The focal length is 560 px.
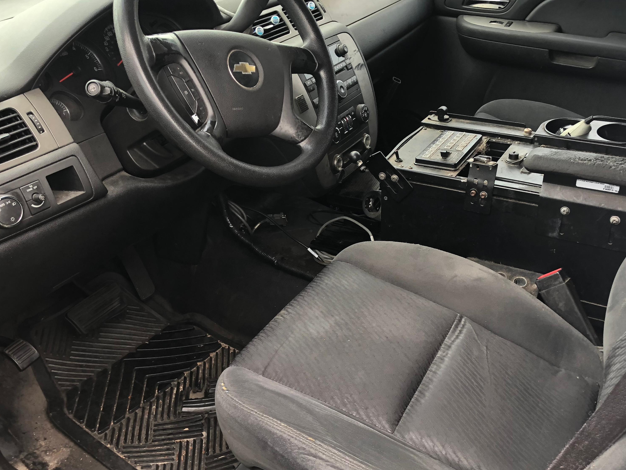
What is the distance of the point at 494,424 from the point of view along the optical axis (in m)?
0.85

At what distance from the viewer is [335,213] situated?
2.19 meters

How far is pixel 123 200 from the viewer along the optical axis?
1.33 meters

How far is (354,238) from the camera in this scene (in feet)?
6.63

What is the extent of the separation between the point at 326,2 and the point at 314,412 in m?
1.63

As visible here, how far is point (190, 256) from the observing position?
1876 millimetres

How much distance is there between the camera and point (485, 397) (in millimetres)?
890

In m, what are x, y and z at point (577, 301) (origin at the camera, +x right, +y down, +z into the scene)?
(0.63, 0.16, 1.30)

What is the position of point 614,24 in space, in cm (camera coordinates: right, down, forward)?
(118, -82, 217)

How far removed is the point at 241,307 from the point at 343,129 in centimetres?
67

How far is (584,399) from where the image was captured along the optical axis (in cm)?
92

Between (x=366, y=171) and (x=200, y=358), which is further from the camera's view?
(x=366, y=171)

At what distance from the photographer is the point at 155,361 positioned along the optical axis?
1682mm

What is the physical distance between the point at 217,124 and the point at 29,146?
365 mm

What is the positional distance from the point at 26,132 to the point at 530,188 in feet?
3.60

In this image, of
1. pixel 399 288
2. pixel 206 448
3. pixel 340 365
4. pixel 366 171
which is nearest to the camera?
pixel 340 365

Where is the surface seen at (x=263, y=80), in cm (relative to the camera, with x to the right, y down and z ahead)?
(-11, -35, 130)

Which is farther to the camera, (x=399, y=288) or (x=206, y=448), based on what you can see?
(x=206, y=448)

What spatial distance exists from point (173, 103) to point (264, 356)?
57 centimetres

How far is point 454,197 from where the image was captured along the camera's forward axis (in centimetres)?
143

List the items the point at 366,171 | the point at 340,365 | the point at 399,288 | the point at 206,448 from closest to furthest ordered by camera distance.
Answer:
1. the point at 340,365
2. the point at 399,288
3. the point at 206,448
4. the point at 366,171

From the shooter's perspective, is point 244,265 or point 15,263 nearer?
point 15,263

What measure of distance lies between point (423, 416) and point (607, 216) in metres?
0.67
